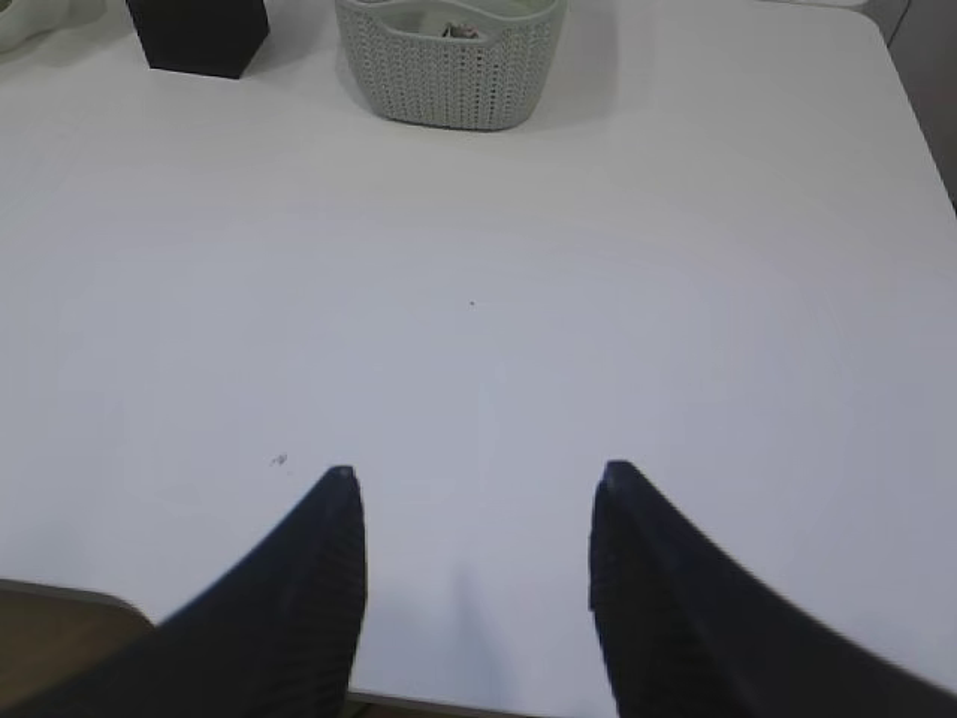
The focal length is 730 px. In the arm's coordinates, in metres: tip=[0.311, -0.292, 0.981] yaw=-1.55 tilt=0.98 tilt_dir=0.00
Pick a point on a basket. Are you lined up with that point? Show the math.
Basket: pixel (446, 62)
Going straight down, the gripper lands at: (453, 667)
Gap right in the picture ≈ -0.003 m
Gap up in the picture ≈ 0.354 m
Picture right, in the arm's axes = (cos(yaw), sin(yaw)) = (cos(-1.55), sin(-1.55)) = (0.021, -1.000)
Picture up, in the arm's axes = (-sin(yaw), cos(yaw)) = (1.000, 0.021)
Move = gap right * picture right + gap up * picture up = -0.003 * (0.021, -1.000) + 0.354 * (1.000, 0.021) = (0.354, 0.010) m
New position = tip + move = (0.311, -0.292) + (0.354, 0.010) = (0.665, -0.282) m
Distance to move = sqrt(0.354^2 + 0.010^2) = 0.354 m
Lined up (within 0.02 m)? 0.354 >= 0.02, so no
